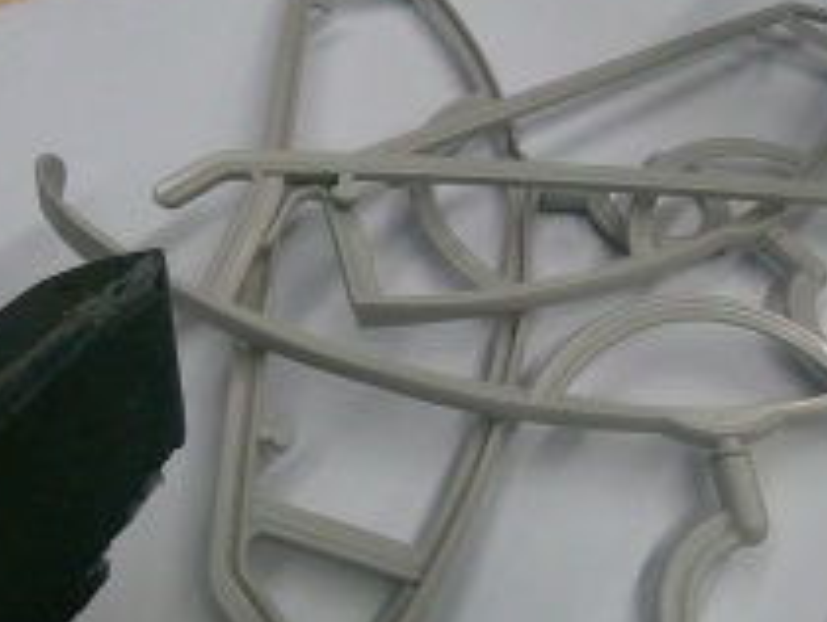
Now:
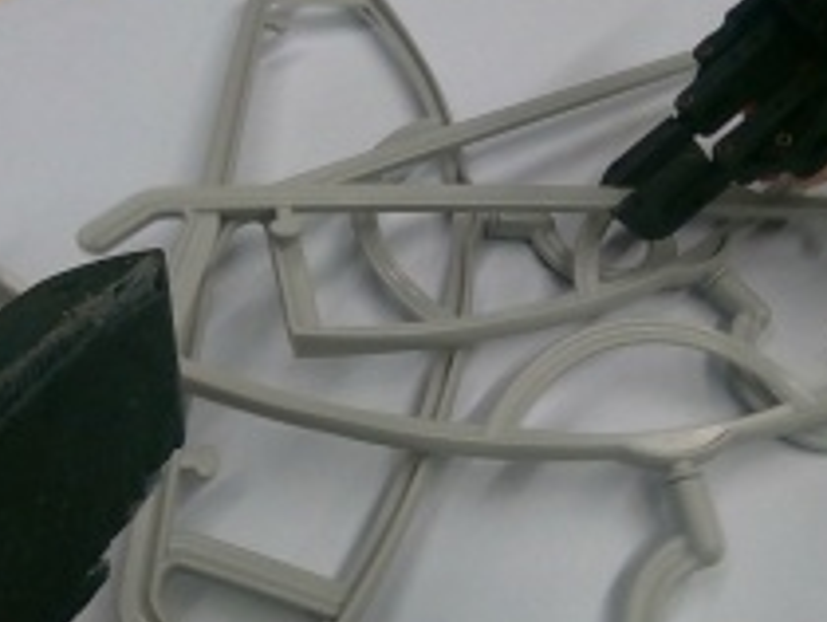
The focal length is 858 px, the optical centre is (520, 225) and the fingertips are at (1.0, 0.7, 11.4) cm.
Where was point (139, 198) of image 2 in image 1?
[209, 159]
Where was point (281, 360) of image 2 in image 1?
[348, 325]
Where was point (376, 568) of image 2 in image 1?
[453, 535]
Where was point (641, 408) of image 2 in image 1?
[693, 384]
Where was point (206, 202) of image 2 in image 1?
[272, 165]
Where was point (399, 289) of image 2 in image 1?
[455, 257]
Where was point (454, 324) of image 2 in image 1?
[511, 290]
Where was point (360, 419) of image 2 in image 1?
[430, 380]
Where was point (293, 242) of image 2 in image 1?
[351, 209]
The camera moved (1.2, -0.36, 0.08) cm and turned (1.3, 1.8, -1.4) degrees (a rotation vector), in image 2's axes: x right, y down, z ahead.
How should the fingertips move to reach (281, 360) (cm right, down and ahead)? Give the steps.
Match in image 1: (348, 325)
Lens distortion: small
Corrected for the turn = (348, 325) rotated by (-1.3, -1.8, 1.4) degrees = (317, 341)
Parallax in x = 317 − 281 = 36 px
Pixels from centre = 317 − 520 = -203 px
Depth = (focal length × move right − pixels from centre × move ahead) ÷ parallax = (858 × 1.2 − (-203) × 0.08) ÷ 36 = (1029.6 − (-16.24)) ÷ 36 = 1045.84 ÷ 36 = 29.1 cm
Right of the camera = (x − centre x) × depth ÷ focal length = (281 − 520) × 29.1 ÷ 858 = -8.1 cm
Down from the camera = (y − centre y) × depth ÷ focal length = (360 − 225) × 29.1 ÷ 858 = 4.6 cm
Offset = (right, down, depth) − fingertips = (-8.1, 4.6, 29.1) − (1.0, 0.7, 11.4) = (-9.1, 3.9, 17.7) cm
If I closed now, would that point be between the fingertips? no
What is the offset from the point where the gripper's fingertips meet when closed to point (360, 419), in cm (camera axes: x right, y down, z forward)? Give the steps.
Match in image 1: (430, 380)
Lens distortion: small
Corrected for the turn = (430, 380) rotated by (-1.3, -1.8, 1.4) degrees = (398, 398)
Parallax in x = 398 − 360 = 38 px
Pixels from centre = 398 − 520 = -122 px
Depth = (focal length × move right − pixels from centre × move ahead) ÷ parallax = (858 × 1.2 − (-122) × 0.08) ÷ 38 = (1029.6 − (-9.76)) ÷ 38 = 1039.36 ÷ 38 = 27.4 cm
Right of the camera = (x − centre x) × depth ÷ focal length = (360 − 520) × 27.4 ÷ 858 = -5.1 cm
Down from the camera = (y − centre y) × depth ÷ focal length = (419 − 225) × 27.4 ÷ 858 = 6.2 cm
Offset = (right, down, depth) − fingertips = (-5.1, 6.2, 27.4) − (1.0, 0.7, 11.4) = (-6.1, 5.5, 16.0) cm
If I closed now, would that point be between the fingertips? no
